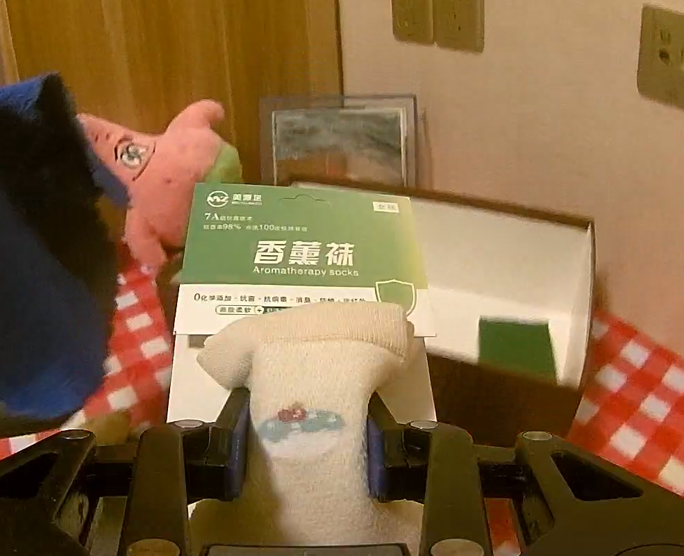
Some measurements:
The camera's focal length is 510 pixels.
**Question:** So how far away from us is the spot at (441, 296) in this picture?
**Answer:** Somewhere near 22.6 inches.

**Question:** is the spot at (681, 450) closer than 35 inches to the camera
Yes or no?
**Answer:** yes

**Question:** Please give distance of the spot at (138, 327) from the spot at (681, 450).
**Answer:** Straight line: 22.2 inches.

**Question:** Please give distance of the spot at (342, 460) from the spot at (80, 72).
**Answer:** About 26.4 inches apart.

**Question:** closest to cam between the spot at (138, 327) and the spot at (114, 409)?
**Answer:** It's the spot at (114, 409).

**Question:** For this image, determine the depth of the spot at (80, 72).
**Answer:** Roughly 23.3 inches from the viewpoint.

